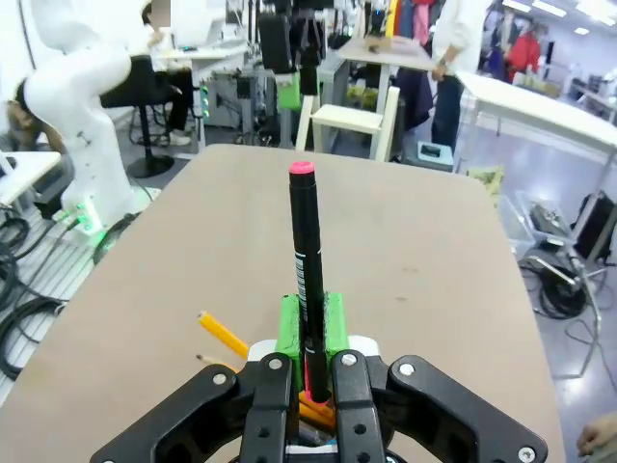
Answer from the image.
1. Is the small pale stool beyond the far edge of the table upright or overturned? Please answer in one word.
Upright
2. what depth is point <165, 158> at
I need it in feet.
8 feet
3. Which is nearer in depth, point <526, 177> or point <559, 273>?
point <559, 273>
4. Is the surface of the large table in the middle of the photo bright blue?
No, the surface of the table is tan.
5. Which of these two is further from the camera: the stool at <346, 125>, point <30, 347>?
the stool at <346, 125>
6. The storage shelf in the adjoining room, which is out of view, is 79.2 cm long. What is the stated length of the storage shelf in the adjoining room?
The storage shelf in the adjoining room is stated to be 79.2 cm long.
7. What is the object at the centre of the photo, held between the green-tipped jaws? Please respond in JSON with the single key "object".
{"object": "black marker pen with a pink end"}
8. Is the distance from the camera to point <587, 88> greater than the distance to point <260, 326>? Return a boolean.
true
